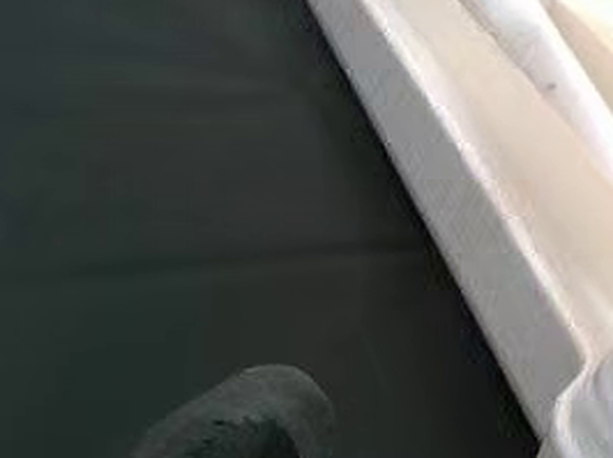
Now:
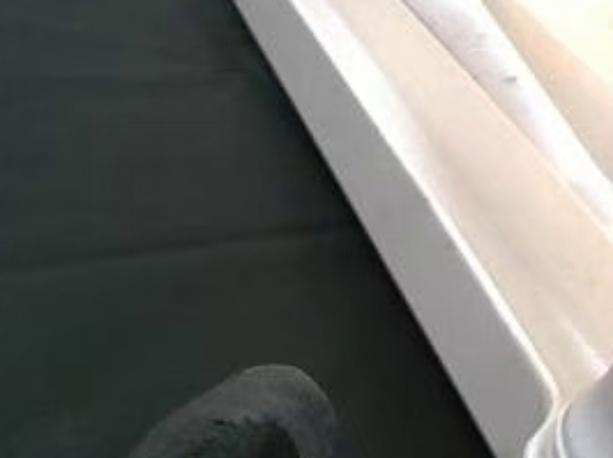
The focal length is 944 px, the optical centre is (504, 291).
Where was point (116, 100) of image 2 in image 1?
[194, 105]
